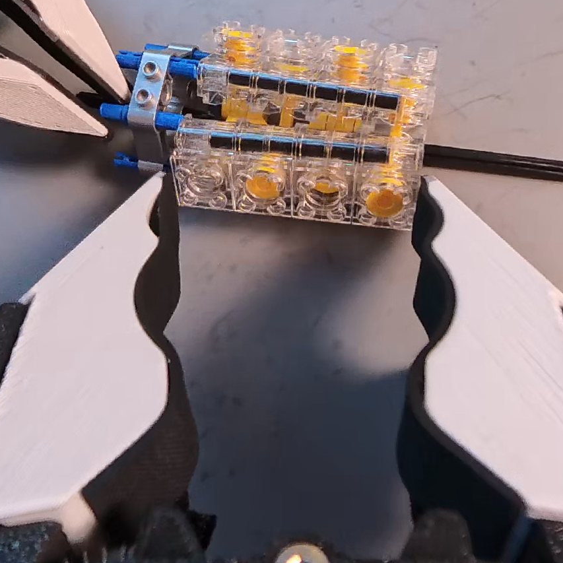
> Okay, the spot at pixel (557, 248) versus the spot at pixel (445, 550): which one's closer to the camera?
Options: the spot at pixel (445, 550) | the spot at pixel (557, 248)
the spot at pixel (445, 550)
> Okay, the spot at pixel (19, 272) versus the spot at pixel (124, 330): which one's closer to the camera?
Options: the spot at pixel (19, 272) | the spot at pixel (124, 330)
the spot at pixel (124, 330)
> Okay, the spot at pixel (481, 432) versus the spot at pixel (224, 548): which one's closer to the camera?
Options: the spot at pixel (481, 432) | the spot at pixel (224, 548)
the spot at pixel (481, 432)
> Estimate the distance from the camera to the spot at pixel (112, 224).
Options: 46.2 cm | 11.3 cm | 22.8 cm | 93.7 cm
11.3 cm
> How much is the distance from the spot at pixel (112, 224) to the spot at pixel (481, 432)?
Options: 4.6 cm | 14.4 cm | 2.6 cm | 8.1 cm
8.1 cm
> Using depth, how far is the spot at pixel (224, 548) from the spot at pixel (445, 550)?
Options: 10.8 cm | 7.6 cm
10.8 cm
